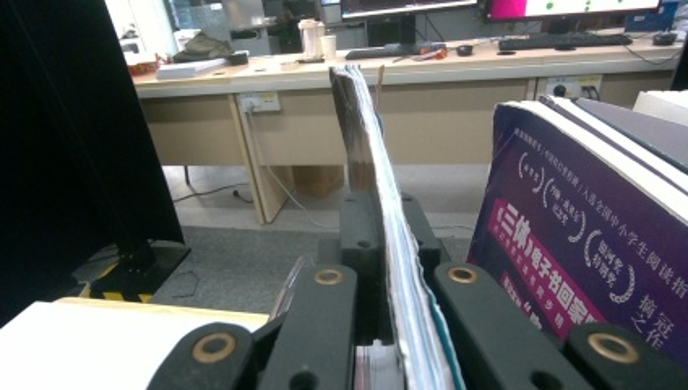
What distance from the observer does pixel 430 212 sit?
1.768 meters

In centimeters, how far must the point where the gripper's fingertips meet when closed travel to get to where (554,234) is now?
8.8

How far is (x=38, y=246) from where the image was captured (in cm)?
128.9

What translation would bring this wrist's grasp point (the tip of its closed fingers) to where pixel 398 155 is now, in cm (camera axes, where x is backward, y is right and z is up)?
(-136.8, 21.9, 17.6)

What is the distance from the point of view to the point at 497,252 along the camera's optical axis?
0.211 metres

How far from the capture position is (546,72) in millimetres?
1196

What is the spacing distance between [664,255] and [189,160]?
6.024 ft

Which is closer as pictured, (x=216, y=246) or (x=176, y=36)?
(x=216, y=246)

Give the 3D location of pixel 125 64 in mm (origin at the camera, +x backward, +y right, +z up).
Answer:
(-1176, -733, 441)

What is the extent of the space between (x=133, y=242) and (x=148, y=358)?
4.221 feet

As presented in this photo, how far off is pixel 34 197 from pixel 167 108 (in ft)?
1.975

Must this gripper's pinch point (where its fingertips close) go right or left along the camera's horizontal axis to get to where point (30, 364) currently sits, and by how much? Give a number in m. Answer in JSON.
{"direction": "left", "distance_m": 0.364}

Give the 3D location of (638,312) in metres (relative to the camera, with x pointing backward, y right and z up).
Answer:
(-0.097, 0.081, -0.032)

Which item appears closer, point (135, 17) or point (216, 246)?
point (216, 246)

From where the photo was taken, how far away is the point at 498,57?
1257 millimetres

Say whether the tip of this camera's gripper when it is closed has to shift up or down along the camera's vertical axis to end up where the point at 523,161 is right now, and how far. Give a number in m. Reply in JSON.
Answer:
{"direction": "up", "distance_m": 0.025}

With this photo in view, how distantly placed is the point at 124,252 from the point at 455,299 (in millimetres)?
1756

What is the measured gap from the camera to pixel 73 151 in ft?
4.174

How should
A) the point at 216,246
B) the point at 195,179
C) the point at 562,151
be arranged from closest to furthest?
the point at 562,151
the point at 216,246
the point at 195,179

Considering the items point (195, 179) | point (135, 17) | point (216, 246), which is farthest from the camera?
point (135, 17)

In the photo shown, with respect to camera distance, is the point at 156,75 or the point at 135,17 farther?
the point at 135,17

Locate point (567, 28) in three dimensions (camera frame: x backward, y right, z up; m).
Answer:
(-1.469, 0.937, 0.702)

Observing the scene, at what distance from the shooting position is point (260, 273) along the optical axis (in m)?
1.477

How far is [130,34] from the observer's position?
13.752 ft

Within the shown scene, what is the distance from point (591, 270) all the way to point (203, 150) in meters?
1.733

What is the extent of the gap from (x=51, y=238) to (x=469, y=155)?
1656 millimetres

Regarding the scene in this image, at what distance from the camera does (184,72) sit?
1.538 metres
